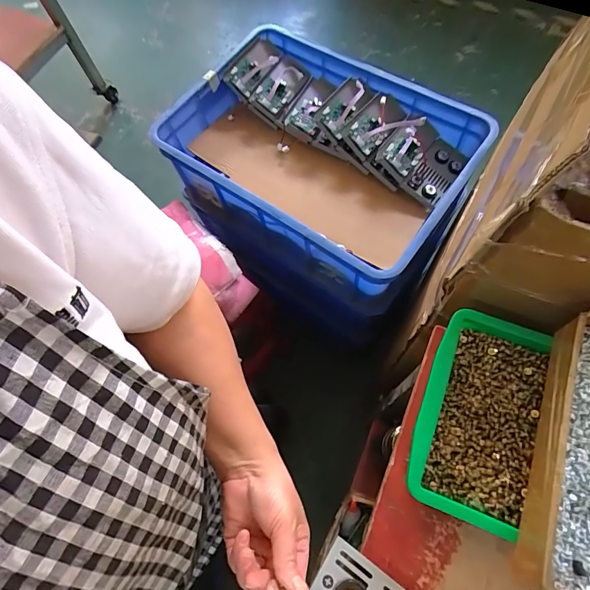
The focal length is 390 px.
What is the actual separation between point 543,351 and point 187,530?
0.341 m

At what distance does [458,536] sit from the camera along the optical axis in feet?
1.206

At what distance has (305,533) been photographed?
336mm

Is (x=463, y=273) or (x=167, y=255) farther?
(x=463, y=273)

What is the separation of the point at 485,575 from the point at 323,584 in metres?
0.149

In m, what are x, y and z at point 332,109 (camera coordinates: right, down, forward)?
(0.082, -0.402, 0.838)

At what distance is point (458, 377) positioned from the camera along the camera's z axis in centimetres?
37.6

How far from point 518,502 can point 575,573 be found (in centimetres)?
5.9

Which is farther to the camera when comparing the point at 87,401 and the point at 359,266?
the point at 359,266

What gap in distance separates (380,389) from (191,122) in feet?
2.729

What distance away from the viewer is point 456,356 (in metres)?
0.377

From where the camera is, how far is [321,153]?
2.935ft

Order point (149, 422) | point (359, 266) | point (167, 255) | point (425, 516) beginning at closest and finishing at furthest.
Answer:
point (149, 422), point (167, 255), point (425, 516), point (359, 266)

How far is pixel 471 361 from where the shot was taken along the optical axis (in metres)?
0.377

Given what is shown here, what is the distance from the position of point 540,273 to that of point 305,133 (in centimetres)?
67.5

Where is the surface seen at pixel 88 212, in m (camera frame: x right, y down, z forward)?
(-0.107, -0.043, 0.200)

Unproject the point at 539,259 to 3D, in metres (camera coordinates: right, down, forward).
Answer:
(0.206, -0.030, 0.327)

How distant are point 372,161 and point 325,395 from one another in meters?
0.660

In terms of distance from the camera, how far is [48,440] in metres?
0.165

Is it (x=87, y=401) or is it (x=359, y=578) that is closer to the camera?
(x=87, y=401)

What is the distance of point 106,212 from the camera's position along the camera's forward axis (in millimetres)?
213

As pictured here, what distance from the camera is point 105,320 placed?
0.207 metres

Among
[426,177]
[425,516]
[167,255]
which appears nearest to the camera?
[167,255]
